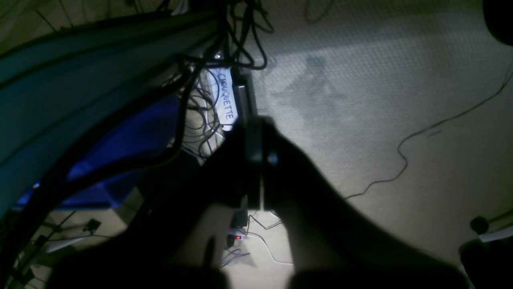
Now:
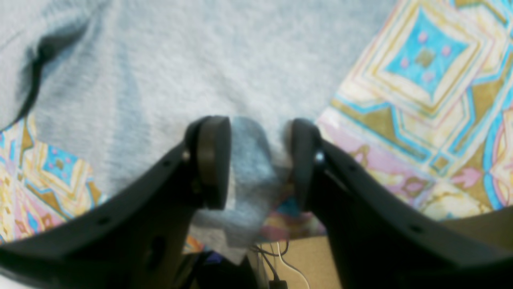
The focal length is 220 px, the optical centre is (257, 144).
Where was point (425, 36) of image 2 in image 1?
out of view
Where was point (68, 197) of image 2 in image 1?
out of view
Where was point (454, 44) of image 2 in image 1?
out of view
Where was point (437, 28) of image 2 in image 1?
out of view
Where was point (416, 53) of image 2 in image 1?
out of view
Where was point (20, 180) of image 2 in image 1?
out of view
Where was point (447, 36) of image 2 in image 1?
out of view
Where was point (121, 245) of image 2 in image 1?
on the gripper
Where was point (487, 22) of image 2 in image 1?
out of view
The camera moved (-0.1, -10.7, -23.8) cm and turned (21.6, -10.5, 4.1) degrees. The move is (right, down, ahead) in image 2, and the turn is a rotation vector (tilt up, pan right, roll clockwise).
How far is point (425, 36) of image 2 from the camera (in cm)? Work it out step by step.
Same point in image 1: out of view, so can't triangulate
Depth ~ 10.8 cm
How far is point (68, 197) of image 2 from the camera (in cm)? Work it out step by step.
Same point in image 1: out of view, so can't triangulate
Depth ~ 17.1 cm
